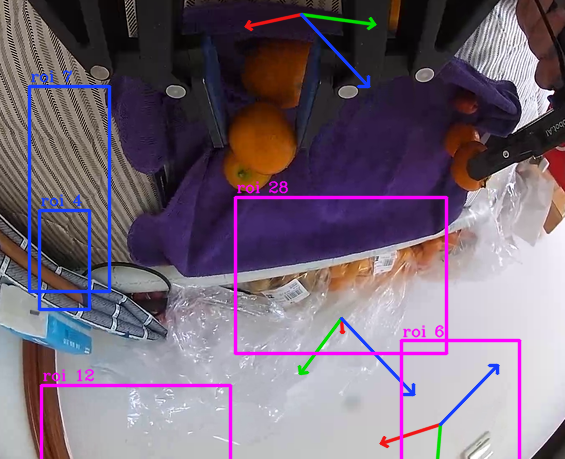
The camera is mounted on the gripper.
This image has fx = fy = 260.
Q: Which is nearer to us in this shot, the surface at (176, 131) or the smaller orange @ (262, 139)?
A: smaller orange @ (262, 139)
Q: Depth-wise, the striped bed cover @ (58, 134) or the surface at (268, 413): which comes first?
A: striped bed cover @ (58, 134)
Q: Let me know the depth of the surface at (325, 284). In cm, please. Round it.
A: 35
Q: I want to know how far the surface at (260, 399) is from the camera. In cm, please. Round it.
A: 27
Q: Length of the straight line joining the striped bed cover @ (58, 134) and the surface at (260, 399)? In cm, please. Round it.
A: 34
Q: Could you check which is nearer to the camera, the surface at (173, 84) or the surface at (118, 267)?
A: surface at (173, 84)
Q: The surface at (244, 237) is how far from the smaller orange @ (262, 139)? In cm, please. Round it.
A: 14
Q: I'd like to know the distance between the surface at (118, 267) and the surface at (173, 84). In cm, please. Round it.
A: 24
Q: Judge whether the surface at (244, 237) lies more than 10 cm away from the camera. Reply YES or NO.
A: YES
